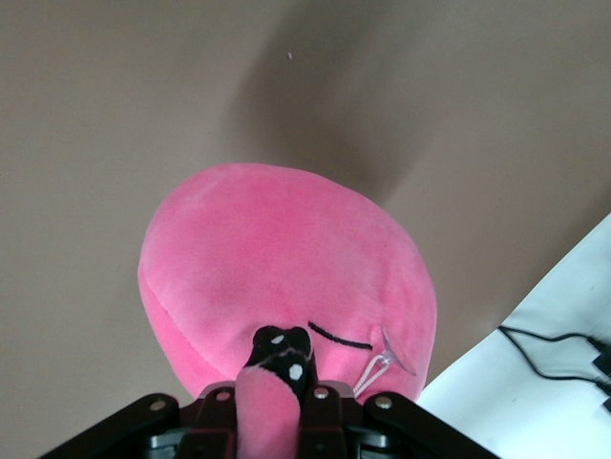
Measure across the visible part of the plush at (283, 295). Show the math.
Actual size: about 15.6 cm
Endpoints: (164, 351), (409, 237)
Size in pixels = sqrt((409 - 164)^2 + (351 - 237)^2) = 270 px
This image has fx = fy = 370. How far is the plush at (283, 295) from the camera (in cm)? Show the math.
Depth = focal length * actual size / size in pixels = 370 * 15.6 / 270 = 21.4 cm
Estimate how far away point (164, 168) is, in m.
0.440
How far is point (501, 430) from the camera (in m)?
0.585
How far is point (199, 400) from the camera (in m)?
0.121
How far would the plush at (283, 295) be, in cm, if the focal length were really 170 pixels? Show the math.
Depth = focal length * actual size / size in pixels = 170 * 15.6 / 270 = 9.8 cm
